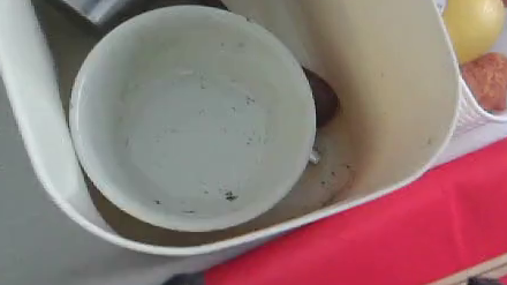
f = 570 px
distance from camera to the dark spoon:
0.370 meters
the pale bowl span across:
0.133 meters
